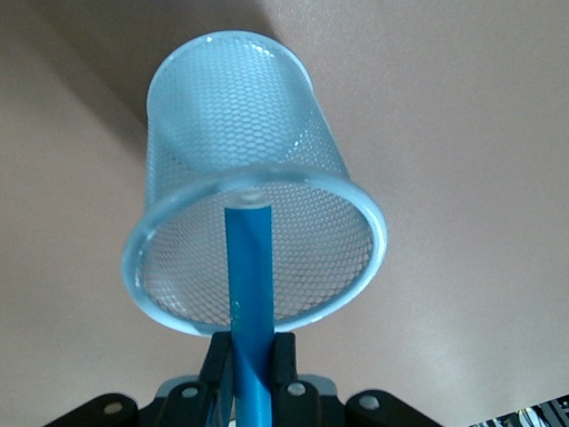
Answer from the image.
By my estimate, the blue marker at [249, 297] is 0.134 m from the camera.
The distance between the lens and the blue cup at [246, 130] is 0.127 m.
The blue marker at [249, 297] lies at a distance from the blue cup at [246, 130] of about 0.051 m.
Comparing the point at [104, 402] and the point at [157, 381], the more distant object is the point at [157, 381].
In the comparison between the point at [550, 63] and the point at [224, 334], the closer to the camera is the point at [224, 334].
The distance between the lens and the point at [368, 145] is 0.238 m.
